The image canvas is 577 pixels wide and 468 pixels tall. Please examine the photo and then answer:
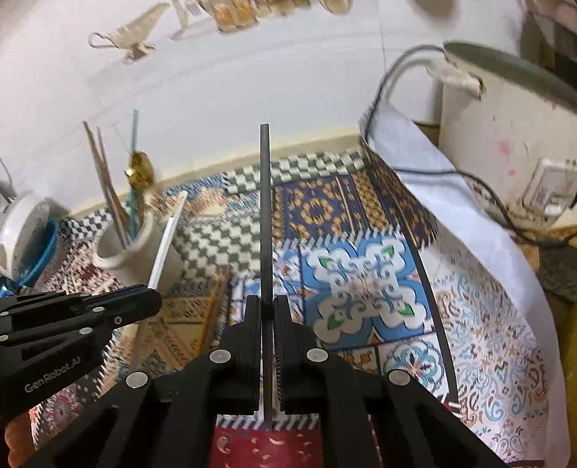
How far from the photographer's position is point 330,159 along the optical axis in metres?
0.409

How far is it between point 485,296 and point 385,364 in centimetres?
11.5

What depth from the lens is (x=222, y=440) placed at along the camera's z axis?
184 millimetres

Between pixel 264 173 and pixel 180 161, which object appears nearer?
pixel 264 173

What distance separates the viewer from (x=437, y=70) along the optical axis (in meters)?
0.220

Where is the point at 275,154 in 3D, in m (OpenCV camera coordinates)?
(-0.019, -0.128, 0.412)

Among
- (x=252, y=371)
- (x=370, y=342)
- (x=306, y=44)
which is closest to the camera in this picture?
(x=252, y=371)

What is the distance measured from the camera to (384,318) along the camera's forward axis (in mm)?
240

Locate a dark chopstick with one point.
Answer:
(264, 213)

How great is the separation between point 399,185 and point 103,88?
435mm

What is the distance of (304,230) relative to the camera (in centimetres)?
33.6

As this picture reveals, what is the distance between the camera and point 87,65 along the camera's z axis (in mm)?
247

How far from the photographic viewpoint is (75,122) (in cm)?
31.0

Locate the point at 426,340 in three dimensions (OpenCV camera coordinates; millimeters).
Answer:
(136, 101, 216)

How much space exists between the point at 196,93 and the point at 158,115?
0.234 ft

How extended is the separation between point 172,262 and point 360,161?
307 mm

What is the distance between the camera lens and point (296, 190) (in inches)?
15.17
